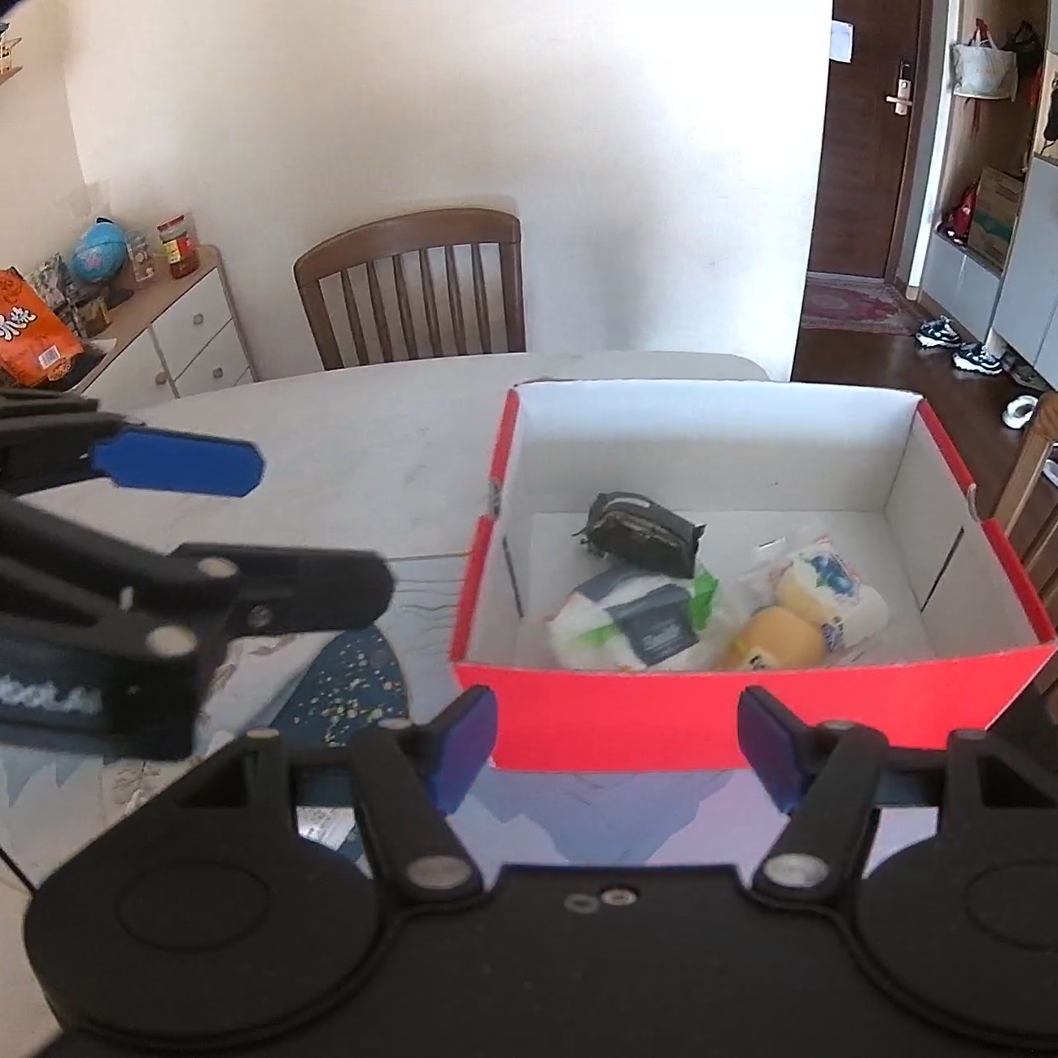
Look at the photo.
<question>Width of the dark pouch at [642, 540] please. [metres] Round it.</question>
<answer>About 0.04 metres.</answer>
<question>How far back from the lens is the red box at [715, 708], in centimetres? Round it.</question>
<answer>I'd estimate 25 centimetres.</answer>
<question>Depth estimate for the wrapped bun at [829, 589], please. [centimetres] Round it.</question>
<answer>Somewhere near 33 centimetres.</answer>
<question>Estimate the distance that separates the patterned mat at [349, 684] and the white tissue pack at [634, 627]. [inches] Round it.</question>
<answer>7 inches</answer>
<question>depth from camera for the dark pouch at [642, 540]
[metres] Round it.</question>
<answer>Somewhere near 0.34 metres.</answer>
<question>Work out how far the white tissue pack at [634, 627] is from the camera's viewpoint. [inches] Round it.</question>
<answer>The camera is 13 inches from the white tissue pack at [634, 627].</answer>
